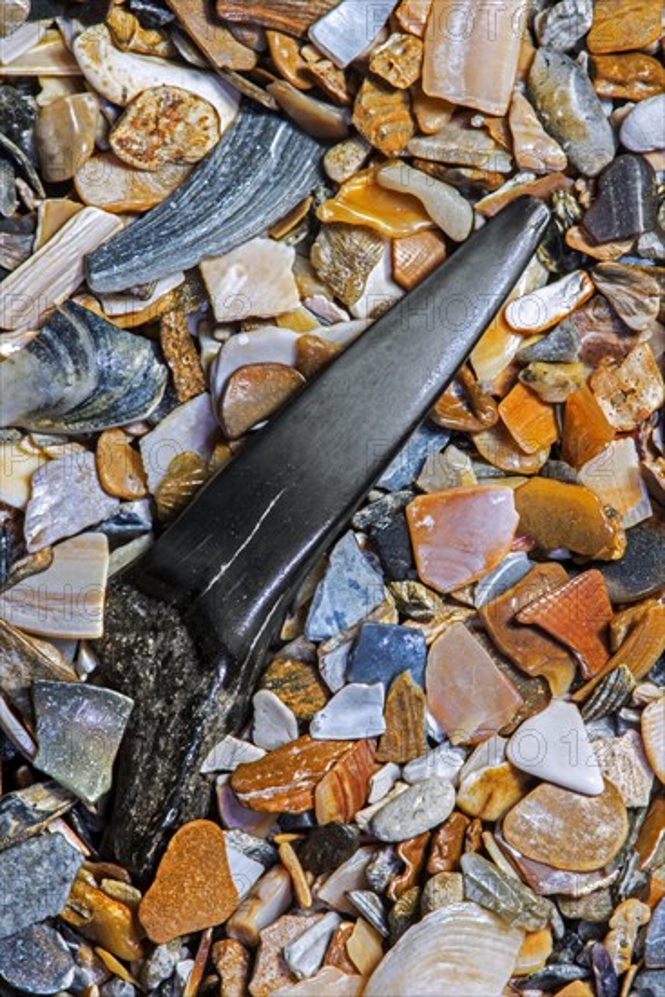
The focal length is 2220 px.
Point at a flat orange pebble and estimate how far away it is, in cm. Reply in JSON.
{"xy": [191, 885], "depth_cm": 8.6}
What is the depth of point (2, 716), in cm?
8.7
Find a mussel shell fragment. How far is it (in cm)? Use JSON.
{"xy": [214, 203], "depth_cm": 8.9}
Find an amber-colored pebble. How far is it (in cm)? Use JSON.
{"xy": [287, 776], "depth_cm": 8.6}
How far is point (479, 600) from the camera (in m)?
0.09
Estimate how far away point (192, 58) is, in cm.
8.9
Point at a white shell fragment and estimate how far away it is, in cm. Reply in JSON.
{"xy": [145, 75], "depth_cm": 8.9}
